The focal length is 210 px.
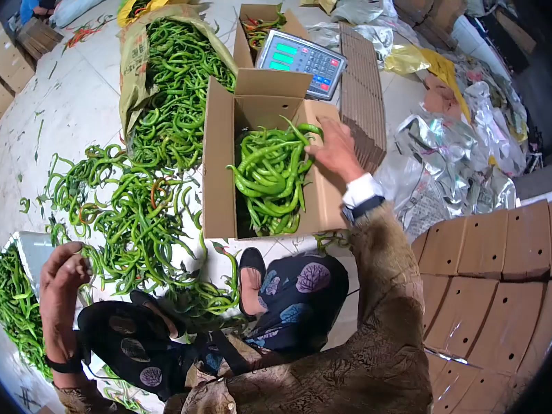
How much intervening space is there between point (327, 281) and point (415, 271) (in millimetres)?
145

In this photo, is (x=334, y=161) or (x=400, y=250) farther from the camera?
(x=334, y=161)

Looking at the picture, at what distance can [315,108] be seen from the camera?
51.7 cm

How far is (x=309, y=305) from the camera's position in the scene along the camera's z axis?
34.2 cm

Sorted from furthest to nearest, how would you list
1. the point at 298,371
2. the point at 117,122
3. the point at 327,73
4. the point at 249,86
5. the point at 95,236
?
1. the point at 117,122
2. the point at 95,236
3. the point at 327,73
4. the point at 249,86
5. the point at 298,371

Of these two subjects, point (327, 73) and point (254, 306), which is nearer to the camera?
point (327, 73)

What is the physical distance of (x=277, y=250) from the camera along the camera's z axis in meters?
0.773

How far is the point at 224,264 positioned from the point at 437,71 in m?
2.374

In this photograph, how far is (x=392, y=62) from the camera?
1.070 metres

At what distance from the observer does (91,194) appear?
24.11 inches

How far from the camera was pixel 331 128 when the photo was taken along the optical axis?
1.248 feet

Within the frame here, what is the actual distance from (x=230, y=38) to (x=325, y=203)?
3.508ft

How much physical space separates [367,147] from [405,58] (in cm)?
118.0

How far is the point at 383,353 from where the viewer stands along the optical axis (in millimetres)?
198

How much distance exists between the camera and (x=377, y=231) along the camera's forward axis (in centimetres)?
29.9

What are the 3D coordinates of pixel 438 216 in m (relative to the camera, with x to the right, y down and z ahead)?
(0.678, 0.049, 0.694)

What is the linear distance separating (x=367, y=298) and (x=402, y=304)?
67 millimetres

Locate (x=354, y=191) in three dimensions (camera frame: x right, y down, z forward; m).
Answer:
(0.130, -0.024, 0.336)

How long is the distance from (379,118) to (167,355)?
786 mm

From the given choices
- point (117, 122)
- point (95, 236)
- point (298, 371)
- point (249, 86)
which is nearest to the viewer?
point (298, 371)

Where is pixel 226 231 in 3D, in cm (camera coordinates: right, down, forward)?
(-9.5, 4.7, 39.9)

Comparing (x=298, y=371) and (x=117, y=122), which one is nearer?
(x=298, y=371)

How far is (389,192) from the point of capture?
801 mm
